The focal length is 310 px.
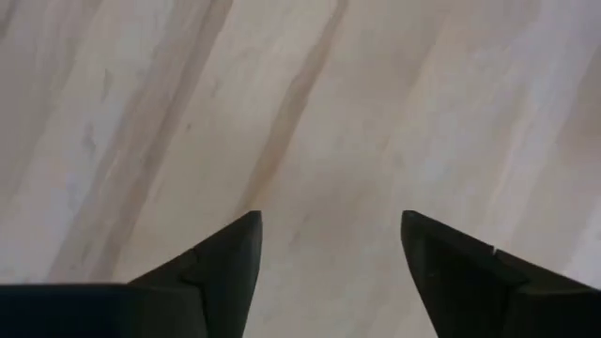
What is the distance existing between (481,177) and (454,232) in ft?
0.31

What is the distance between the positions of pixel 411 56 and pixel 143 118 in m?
0.13

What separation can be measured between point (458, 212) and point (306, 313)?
0.10 m

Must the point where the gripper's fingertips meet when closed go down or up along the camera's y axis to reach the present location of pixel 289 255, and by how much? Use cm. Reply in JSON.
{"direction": "down", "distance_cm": 2.2}

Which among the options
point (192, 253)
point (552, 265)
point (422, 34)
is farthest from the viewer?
point (552, 265)

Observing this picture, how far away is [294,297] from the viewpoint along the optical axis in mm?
151

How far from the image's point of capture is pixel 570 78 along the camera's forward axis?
0.559ft

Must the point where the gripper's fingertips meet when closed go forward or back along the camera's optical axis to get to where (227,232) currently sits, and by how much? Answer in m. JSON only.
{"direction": "back", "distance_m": 0.023}

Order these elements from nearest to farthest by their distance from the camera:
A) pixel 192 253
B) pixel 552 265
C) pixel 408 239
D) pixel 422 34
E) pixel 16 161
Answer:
pixel 192 253 < pixel 408 239 < pixel 16 161 < pixel 422 34 < pixel 552 265

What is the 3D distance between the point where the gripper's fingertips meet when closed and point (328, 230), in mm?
43

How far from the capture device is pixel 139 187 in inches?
5.18

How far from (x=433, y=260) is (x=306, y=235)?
7.2 centimetres

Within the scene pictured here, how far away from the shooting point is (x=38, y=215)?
0.12 meters

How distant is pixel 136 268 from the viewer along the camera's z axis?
13.4 cm

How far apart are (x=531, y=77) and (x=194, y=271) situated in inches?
7.60

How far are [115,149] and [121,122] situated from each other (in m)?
0.01

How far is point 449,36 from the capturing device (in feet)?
0.50

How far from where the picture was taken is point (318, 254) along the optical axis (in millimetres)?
151

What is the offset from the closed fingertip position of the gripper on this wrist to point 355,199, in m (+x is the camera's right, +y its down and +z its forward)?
(0.016, -0.004, 0.043)

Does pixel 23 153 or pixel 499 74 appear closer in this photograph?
pixel 23 153

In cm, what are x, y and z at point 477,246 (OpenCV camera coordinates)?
(4.4, 1.9, 7.7)

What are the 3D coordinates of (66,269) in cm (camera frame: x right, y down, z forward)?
(-10.0, 4.2, 12.9)

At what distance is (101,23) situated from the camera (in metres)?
0.12

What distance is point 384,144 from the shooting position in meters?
0.15

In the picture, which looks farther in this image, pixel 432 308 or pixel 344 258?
pixel 344 258

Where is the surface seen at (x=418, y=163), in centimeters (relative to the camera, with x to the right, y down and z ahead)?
(5.9, -0.4, 15.7)

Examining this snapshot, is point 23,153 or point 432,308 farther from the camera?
point 23,153
